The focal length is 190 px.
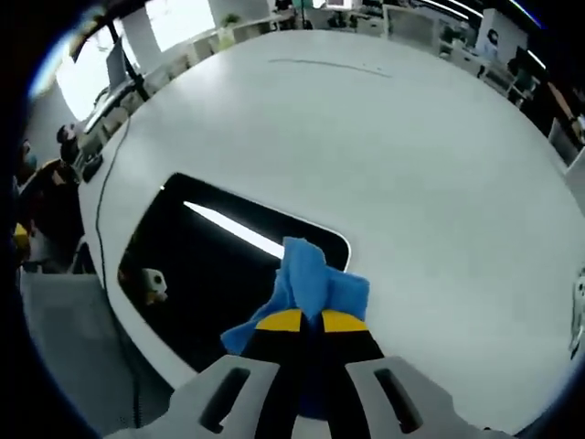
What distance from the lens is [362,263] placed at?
14.2 cm

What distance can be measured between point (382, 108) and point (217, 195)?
247mm

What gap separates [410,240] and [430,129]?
182 millimetres

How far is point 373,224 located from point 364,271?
0.040 meters

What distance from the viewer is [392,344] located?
0.113m

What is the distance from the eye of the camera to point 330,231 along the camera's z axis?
150mm

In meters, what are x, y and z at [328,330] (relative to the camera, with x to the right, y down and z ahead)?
(0.012, 0.050, 0.081)

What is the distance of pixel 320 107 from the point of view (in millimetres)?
230

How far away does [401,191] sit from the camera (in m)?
0.165

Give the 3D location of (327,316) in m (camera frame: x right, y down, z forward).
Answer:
(0.013, 0.050, 0.095)

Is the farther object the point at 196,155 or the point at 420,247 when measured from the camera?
the point at 196,155

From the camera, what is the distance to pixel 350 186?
172mm

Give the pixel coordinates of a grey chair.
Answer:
(78,366)

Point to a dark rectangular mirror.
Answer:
(210, 265)

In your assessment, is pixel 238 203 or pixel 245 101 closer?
pixel 238 203

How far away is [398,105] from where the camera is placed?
22.9 cm

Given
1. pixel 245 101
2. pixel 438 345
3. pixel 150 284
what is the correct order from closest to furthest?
pixel 438 345
pixel 150 284
pixel 245 101

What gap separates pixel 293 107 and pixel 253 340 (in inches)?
10.57

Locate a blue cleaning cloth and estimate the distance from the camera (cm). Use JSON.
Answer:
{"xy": [306, 288], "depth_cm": 10.9}

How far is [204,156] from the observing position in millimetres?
208
